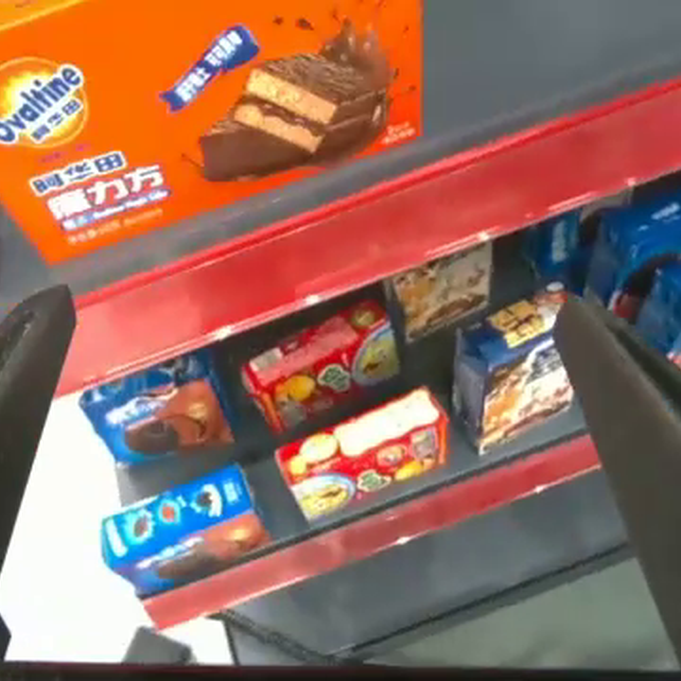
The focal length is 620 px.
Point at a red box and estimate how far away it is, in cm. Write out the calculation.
Pixel: (337, 358)
Edges: (253, 400), (390, 331)
Apparent size = √((390 - 253)² + (400 - 331)²) = 153 px
Physical size ≈ 15.1 cm
Depth = focal length × physical size / apparent size = 620 × 15.1 / 153 = 61.2 cm
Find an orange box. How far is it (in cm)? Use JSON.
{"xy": [133, 112], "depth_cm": 22.3}
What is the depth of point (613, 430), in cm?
10.3
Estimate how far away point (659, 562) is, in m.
0.091
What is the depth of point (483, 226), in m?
0.273
